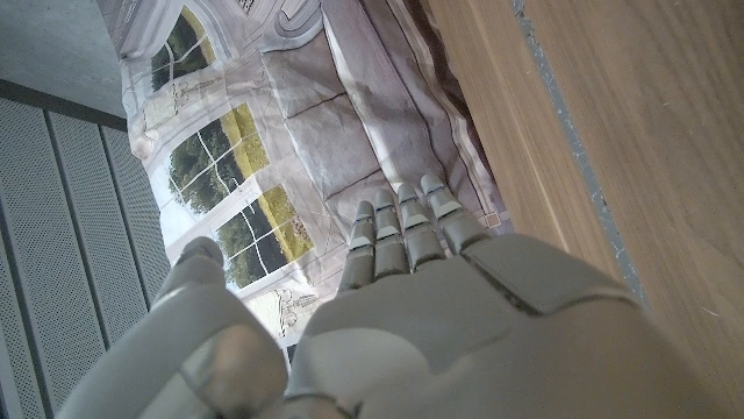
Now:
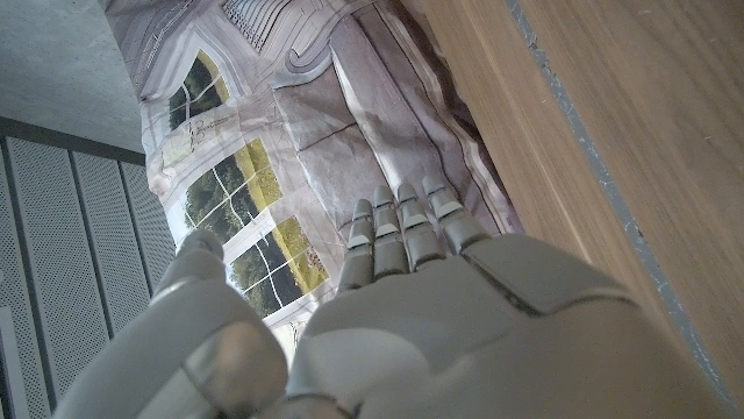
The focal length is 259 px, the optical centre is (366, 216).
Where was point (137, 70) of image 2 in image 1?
[116, 24]
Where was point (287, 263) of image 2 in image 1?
[273, 231]
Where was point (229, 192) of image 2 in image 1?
[214, 158]
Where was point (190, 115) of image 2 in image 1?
[173, 76]
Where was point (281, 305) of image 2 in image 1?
[266, 272]
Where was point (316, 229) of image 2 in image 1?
[303, 199]
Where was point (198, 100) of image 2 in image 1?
[182, 61]
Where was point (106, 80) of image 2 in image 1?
[83, 36]
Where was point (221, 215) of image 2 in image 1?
[206, 181]
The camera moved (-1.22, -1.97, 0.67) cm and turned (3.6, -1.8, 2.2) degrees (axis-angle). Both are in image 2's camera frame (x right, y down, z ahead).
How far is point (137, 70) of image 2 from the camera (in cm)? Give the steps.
In image 1: (116, 24)
Lens distortion: small, but non-square pixels can throw off triangulation
Estimated depth ≈ 76.2 cm
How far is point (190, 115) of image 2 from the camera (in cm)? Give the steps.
In image 1: (173, 76)
Lens distortion: small, but non-square pixels can throw off triangulation
Estimated depth ≈ 68.7 cm
